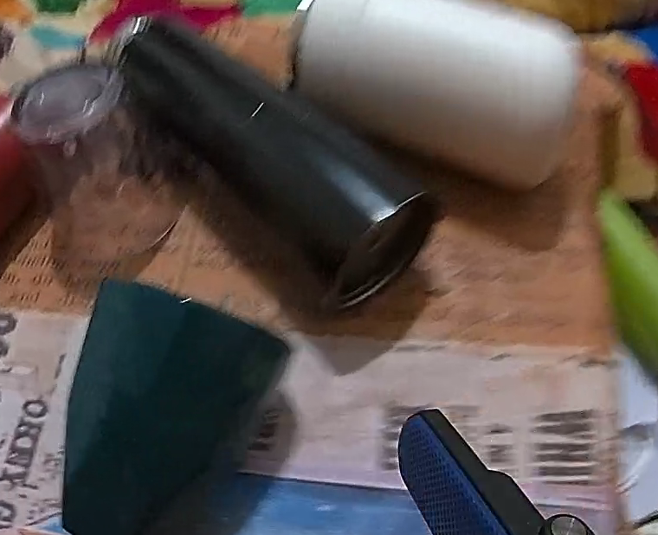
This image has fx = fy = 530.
The estimated depth of pixel (99, 461) from the camera is 15 cm.
The estimated depth of pixel (203, 112) from the camera is 23 cm.
The estimated depth of pixel (31, 484) from the camera is 19 cm.
The estimated depth of pixel (118, 61) from the camera is 27 cm.
The estimated depth of pixel (54, 28) from the camera is 56 cm.
